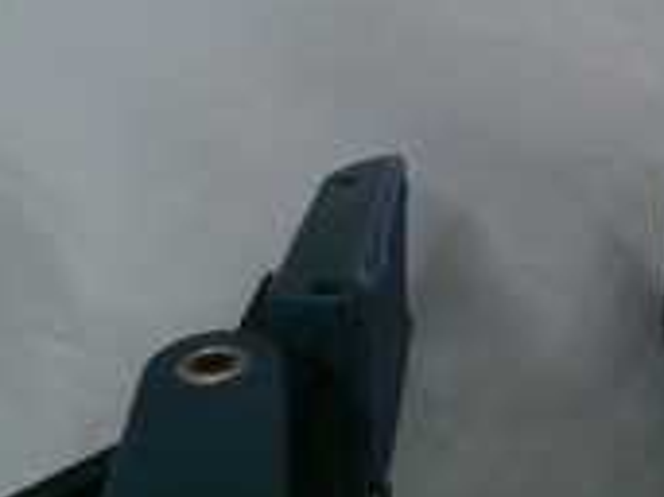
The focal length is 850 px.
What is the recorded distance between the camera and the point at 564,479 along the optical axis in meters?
0.091

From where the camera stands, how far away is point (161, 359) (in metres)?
0.075

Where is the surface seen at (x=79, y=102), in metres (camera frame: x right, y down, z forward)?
(-0.037, -0.022, 0.134)

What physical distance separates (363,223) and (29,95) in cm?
7.2

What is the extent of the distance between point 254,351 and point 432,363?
31 mm

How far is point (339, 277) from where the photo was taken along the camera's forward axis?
0.078 meters

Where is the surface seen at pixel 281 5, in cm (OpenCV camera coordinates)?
(-0.8, -4.0, 14.2)

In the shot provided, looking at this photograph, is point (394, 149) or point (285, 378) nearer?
point (285, 378)

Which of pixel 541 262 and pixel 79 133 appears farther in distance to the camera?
pixel 79 133

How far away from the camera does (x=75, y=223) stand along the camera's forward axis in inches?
4.75

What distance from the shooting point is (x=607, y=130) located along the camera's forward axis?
11.6 centimetres

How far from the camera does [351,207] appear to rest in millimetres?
91

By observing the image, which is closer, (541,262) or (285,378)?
(285,378)

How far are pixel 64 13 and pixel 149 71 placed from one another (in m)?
0.022

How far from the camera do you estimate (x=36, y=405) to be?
0.106 metres

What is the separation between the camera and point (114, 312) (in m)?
0.112

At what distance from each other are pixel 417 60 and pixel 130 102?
0.144 feet

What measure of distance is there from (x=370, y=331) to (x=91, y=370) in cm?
4.4

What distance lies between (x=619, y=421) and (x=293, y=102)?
68 millimetres

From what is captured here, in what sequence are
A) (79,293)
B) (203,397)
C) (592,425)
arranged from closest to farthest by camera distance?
(203,397), (592,425), (79,293)

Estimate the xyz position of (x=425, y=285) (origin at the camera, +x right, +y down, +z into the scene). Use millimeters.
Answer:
(12, 5, 106)

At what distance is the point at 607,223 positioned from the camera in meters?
0.107

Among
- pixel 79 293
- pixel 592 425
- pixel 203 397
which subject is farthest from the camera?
pixel 79 293
